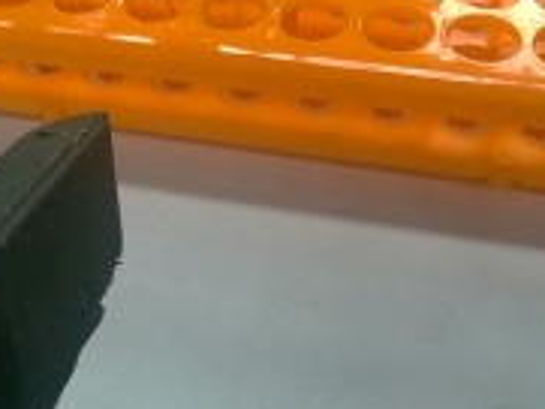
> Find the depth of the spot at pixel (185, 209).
Approximately 19.8 cm.
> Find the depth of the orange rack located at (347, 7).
Approximately 17.5 cm.
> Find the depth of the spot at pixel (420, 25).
Approximately 17.2 cm.
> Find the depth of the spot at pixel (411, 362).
Approximately 16.6 cm.
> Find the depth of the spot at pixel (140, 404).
Approximately 16.5 cm.
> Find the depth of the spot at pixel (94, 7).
Approximately 18.9 cm.
